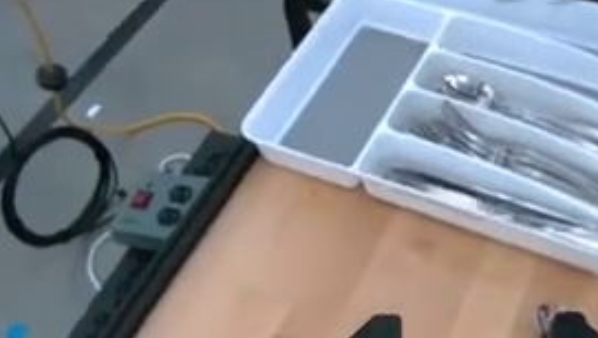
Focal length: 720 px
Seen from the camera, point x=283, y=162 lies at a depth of 70.9 cm.
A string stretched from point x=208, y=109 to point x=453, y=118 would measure 144.7 cm.
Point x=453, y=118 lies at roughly 68.7 cm from the camera.
